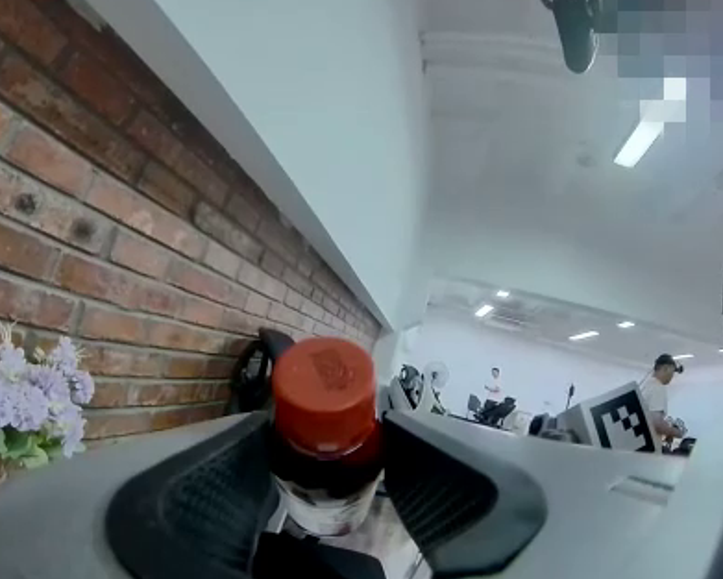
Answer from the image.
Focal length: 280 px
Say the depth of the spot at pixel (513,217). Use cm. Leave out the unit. 270.7
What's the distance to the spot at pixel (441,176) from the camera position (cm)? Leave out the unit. 281.4
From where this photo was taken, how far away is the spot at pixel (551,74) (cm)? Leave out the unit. 118.2
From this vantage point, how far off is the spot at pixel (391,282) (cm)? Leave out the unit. 176.5
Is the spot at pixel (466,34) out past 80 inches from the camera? no
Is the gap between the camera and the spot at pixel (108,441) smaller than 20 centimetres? no
